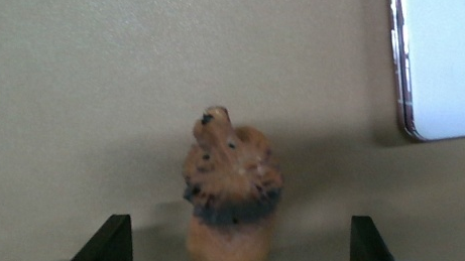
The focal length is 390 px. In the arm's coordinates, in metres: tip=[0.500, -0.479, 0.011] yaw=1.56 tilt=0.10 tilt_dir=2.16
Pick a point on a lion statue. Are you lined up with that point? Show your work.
Lion statue: pixel (231, 212)
Where the gripper would land: (241, 226)
Error right in the picture ≈ -0.003 m
Error up in the picture ≈ 0.025 m
Picture right, in the arm's axes = (cos(yaw), sin(yaw)) = (cos(1.56), sin(1.56)) = (0.011, 1.000)
Picture up, in the arm's axes = (-sin(yaw), cos(yaw)) = (-1.000, 0.011)
Move = error right × picture right + error up × picture up = -0.003 × (0.011, 1.000) + 0.025 × (-1.000, 0.011) = (-0.025, -0.003) m
Target = tip + move = (0.500, -0.479) + (-0.025, -0.003) = (0.475, -0.482) m
Length of the move = √((-0.025)² + (-0.003)²) = 0.025 m
Lined up (within 0.02 m)? 0.025 ≥ 0.02, so no
